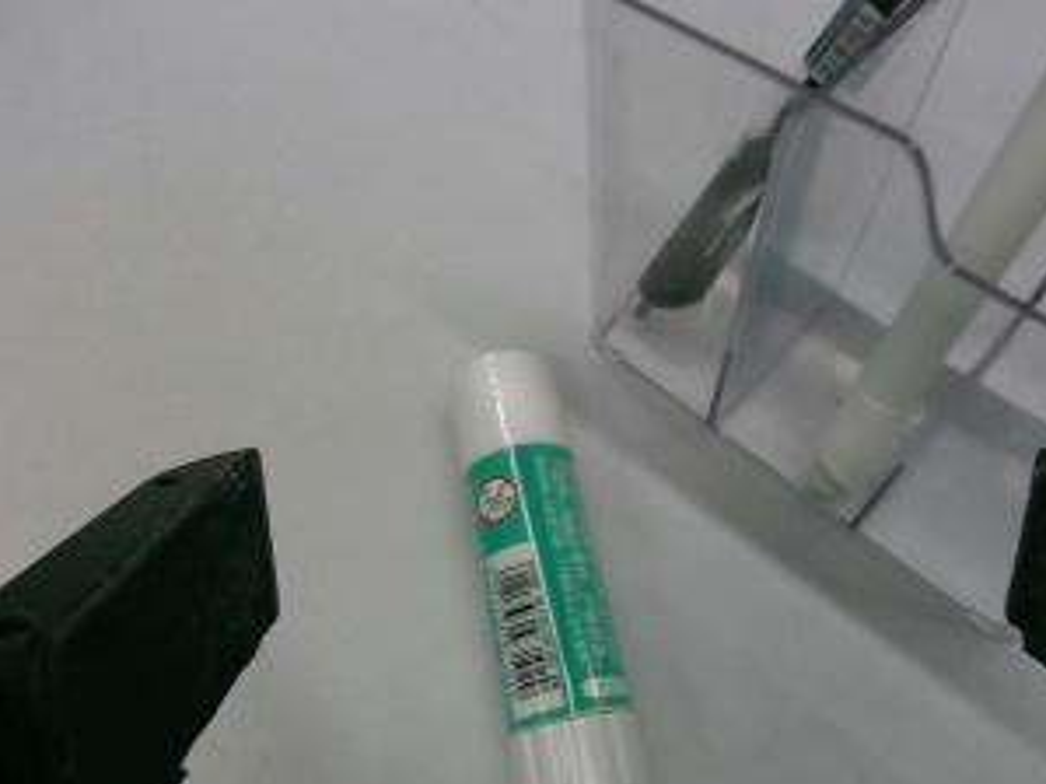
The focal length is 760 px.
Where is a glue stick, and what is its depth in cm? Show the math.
Position in the image: (543, 579)
Edge pixels: (487, 588), (597, 566)
Size in pixels = sqrt((597 - 487)^2 + (588 - 566)^2) = 112 px
Actual size ≈ 2.3 cm
Distance = focal length * actual size / size in pixels = 760 * 2.3 / 112 = 15.6 cm
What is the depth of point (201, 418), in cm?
20.2
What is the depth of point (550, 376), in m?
0.184
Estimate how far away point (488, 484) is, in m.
0.163
